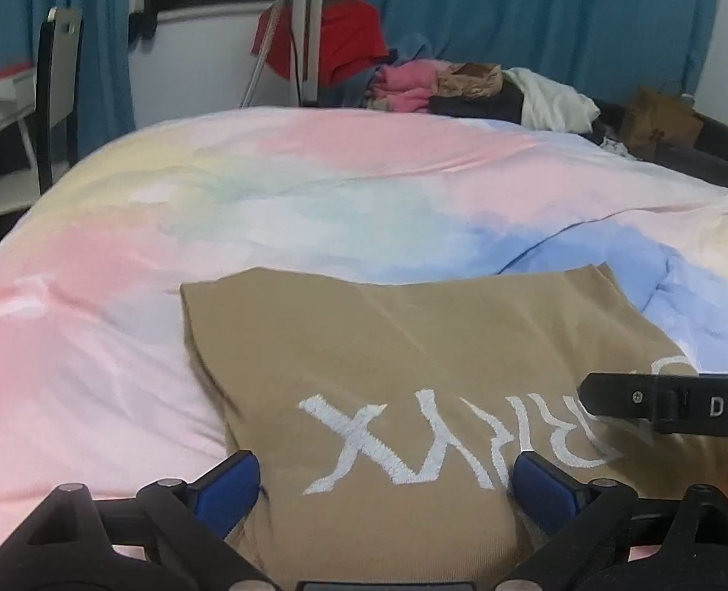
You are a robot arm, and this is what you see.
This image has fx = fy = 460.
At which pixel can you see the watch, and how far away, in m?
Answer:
I don't see a watch.
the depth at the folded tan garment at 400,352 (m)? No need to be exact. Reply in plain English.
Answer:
From the lens, the folded tan garment at 400,352 is about 0.18 meters away.
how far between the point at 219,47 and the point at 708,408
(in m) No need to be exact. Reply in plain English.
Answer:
The distance separating the point at 219,47 and the point at 708,408 is roughly 1.79 meters.
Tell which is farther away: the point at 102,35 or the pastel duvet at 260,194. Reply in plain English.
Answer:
From the camera's viewpoint, the farther of the point at 102,35 and the pastel duvet at 260,194 is the point at 102,35.
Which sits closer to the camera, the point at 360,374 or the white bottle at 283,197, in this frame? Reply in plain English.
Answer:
I'd need a view that shows the white bottle, and this one doesn't.
